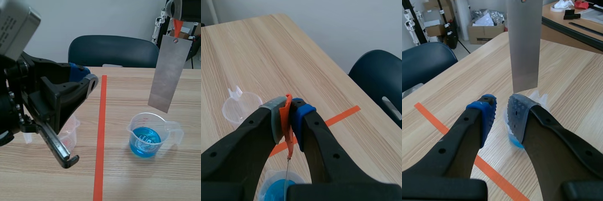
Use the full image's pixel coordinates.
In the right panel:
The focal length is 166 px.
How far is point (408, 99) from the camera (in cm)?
54.5
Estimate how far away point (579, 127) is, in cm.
38.8
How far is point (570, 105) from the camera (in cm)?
43.6
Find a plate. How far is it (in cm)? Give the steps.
Pixel: (523, 45)
Edges: (509, 46), (540, 46)
Size in pixels = 540 - 509 = 31 px
Physical size: about 4.6 cm
Distance = focal length * physical size / size in pixels = 166 * 4.6 / 31 = 24.6 cm
